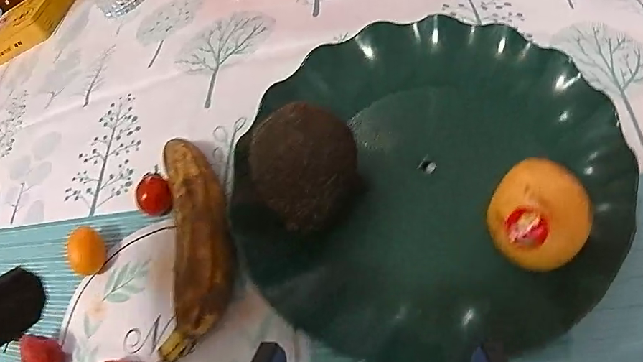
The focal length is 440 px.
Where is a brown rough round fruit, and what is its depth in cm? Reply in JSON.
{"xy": [303, 168], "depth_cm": 22.1}
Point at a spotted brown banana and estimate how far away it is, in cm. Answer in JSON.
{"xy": [198, 247], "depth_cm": 23.4}
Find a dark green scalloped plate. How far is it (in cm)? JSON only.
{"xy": [449, 60], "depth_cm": 28.5}
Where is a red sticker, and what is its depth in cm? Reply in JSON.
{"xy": [527, 228], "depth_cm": 19.1}
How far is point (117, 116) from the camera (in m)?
0.342
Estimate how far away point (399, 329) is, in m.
0.216
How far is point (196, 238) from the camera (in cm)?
23.6
